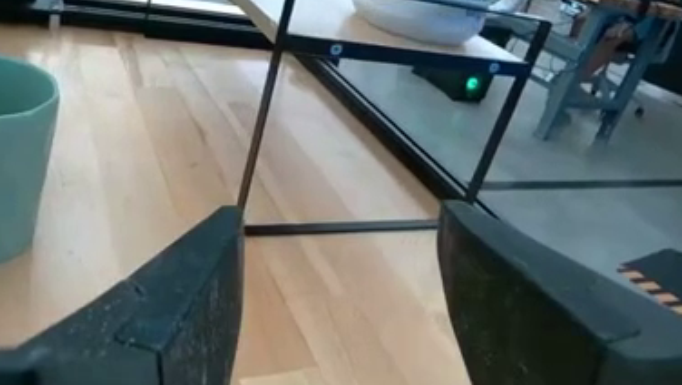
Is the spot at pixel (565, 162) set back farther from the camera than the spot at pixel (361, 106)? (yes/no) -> Yes
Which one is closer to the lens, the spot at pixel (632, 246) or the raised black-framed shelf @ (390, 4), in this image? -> The raised black-framed shelf @ (390, 4)
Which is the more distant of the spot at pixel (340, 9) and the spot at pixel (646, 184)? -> The spot at pixel (646, 184)
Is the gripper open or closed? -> It is open.
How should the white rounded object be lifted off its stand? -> Gently, keeping it level.
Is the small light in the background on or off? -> The small light is on and glowing green.
